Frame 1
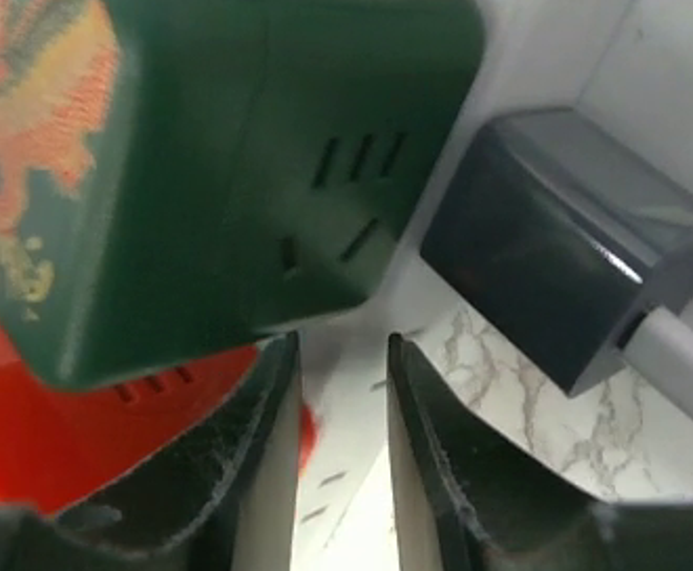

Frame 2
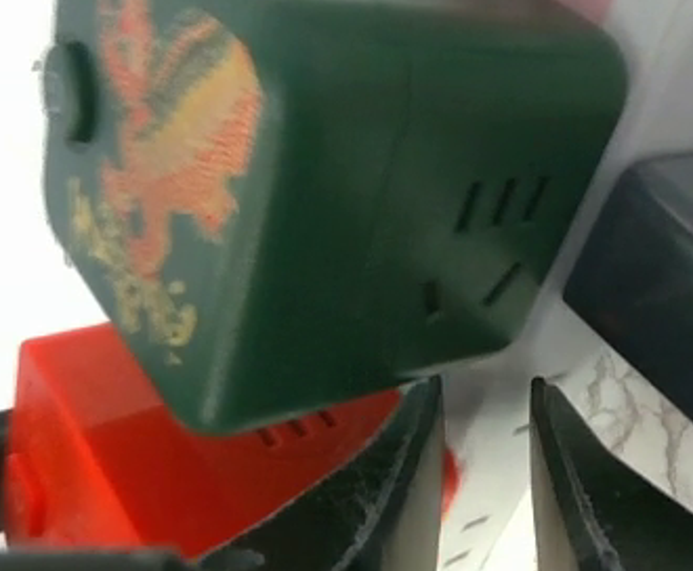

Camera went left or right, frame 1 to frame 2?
left
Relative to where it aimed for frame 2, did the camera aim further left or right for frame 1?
right
